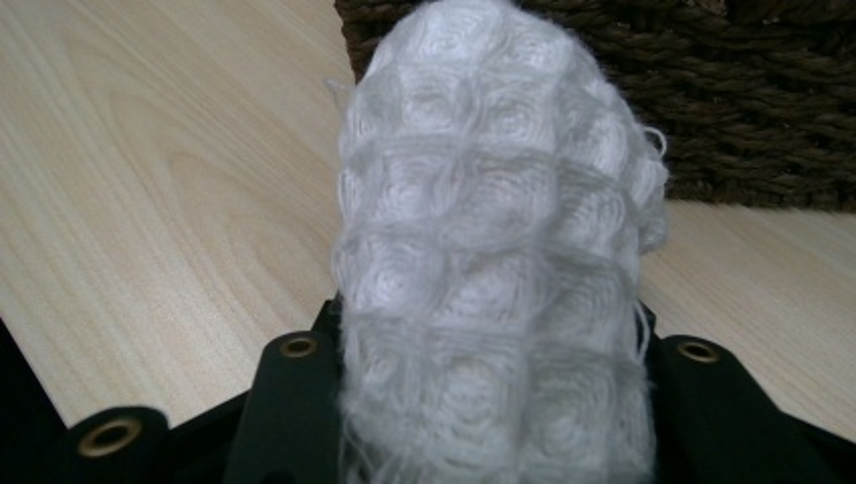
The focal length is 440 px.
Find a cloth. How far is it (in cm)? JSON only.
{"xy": [493, 182], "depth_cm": 6.8}
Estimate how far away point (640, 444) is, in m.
0.065
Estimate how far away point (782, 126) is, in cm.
12.2
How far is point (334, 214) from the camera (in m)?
0.147
